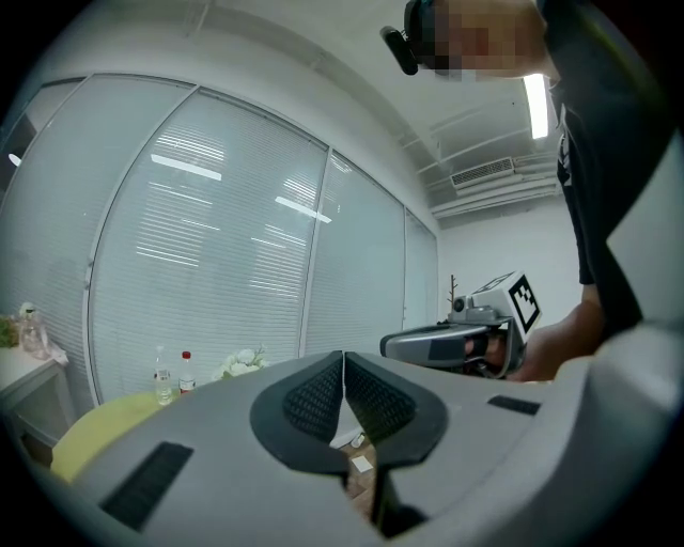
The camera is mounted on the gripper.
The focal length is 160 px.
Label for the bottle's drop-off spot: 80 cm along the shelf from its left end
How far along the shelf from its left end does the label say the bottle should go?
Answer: The label says it should go 80 cm along the shelf from its left end.
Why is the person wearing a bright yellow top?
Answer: The person's top is actually dark, not bright yellow.
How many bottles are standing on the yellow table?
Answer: There are two bottles on the yellow table.
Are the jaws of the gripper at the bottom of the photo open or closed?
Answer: The gripper's jaws look closed, with their tips touching.
Ranking pixel (408, 245) and pixel (321, 240) by distance from the camera, which comes out farther? Tell me briefly.
Answer: Looks like pixel (408, 245).
ok so pixel (243, 138) and the flowers at (243, 362), which one is further away from the camera in this shot
Tell me briefly.
Answer: The farther one is pixel (243, 138).
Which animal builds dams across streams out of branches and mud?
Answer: The beaver
How much distance separates the camera from pixel (259, 377)? Tell me briefly.
Answer: Roughly 6.7 cm from the viewpoint.
